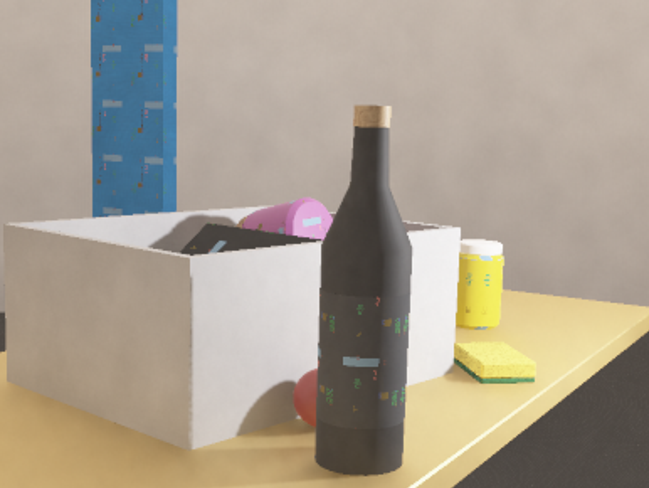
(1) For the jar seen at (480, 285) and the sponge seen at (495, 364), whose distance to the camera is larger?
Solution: The jar.
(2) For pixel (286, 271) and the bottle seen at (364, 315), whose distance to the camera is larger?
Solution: Pixel (286, 271).
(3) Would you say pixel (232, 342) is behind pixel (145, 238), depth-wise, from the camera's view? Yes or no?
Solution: No.
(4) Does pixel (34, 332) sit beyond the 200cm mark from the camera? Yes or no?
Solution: No.
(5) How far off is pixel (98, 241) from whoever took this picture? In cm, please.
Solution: ~92.6cm.
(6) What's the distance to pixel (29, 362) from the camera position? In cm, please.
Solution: ~102.6cm.
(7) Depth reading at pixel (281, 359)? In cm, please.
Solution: ~93.6cm.
